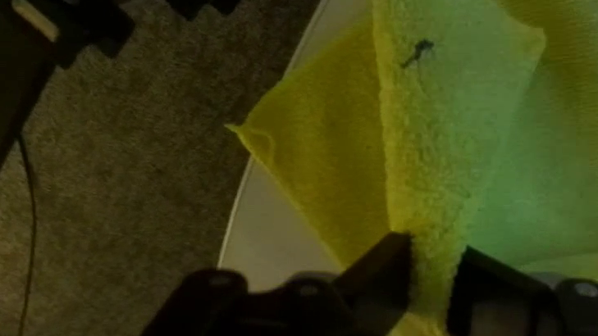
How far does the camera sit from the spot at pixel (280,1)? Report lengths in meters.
1.115 meters

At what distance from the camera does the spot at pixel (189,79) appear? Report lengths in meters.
1.236 meters

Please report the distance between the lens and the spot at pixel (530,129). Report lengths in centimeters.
23.3 centimeters

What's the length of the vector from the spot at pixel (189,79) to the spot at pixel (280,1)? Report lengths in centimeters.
26.0 centimeters

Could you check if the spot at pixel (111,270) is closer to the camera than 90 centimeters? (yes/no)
No

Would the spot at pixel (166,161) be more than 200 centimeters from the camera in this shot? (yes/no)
No

